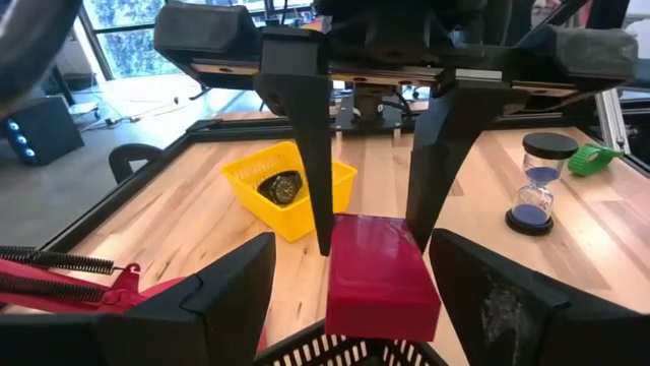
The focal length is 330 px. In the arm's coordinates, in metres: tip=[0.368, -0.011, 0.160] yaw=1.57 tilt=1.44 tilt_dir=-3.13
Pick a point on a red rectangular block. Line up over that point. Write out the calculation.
Red rectangular block: at (378, 275)
Where the gripper would land: (358, 263)
Gap right in the image ≈ 0.006 m
Gap up in the image ≈ -0.006 m
Image right, in the arm's axes = (cos(yaw), sin(yaw)) = (cos(1.57), sin(1.57)) = (0.001, 1.000)
Image up, in the arm's axes = (-sin(yaw), cos(yaw)) = (-1.000, 0.001)
Move = gap right × image right + gap up × image up = 0.006 × (0.001, 1.000) + (-0.006) × (-1.000, 0.001) = (0.006, 0.006) m
Goal = tip + move = (0.368, -0.011) + (0.006, 0.006) = (0.374, -0.005) m
Length of the move = √(0.006² + 0.006²) = 0.008 m
Already lined up (within 0.02 m)? 0.008 < 0.02, so yes
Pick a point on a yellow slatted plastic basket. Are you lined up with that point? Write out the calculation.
Yellow slatted plastic basket: at (244, 188)
Where the gripper would land: (358, 263)
Gap right in the image ≈ -0.123 m
Gap up in the image ≈ 0.266 m
Image right, in the arm's axes = (cos(yaw), sin(yaw)) = (cos(1.57), sin(1.57)) = (0.001, 1.000)
Image up, in the arm's axes = (-sin(yaw), cos(yaw)) = (-1.000, 0.001)
Move = gap right × image right + gap up × image up = -0.123 × (0.001, 1.000) + 0.266 × (-1.000, 0.001) = (-0.266, -0.123) m
Goal = tip + move = (0.368, -0.011) + (-0.266, -0.123) = (0.102, -0.134) m
Length of the move = √((-0.266)² + (-0.123)²) = 0.293 m
Lined up (within 0.02 m)? 0.293 ≥ 0.02, so no
